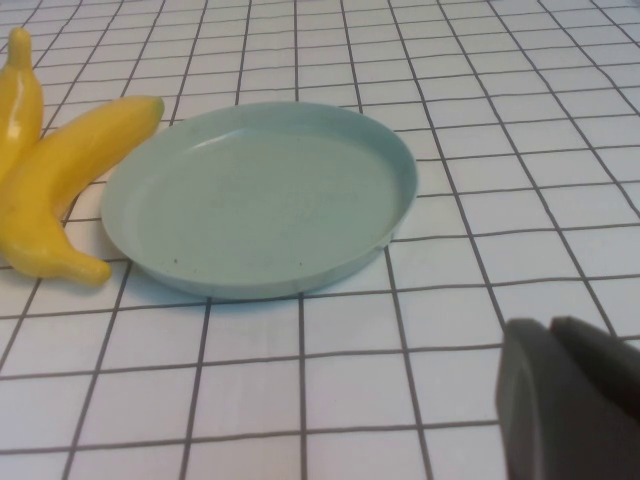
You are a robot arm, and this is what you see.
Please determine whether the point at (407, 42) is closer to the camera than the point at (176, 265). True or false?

false

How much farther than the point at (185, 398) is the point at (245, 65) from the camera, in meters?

The point at (245, 65) is farther by 0.254 m.

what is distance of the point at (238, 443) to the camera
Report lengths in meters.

0.249 m.

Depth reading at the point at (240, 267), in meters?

I'd say 0.326 m.

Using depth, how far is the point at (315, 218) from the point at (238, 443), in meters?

They're about 0.148 m apart.

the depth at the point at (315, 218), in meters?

It's roughly 0.355 m from the lens.

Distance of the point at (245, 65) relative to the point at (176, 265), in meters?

I get 0.255 m.

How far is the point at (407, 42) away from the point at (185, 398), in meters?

About 0.405 m.

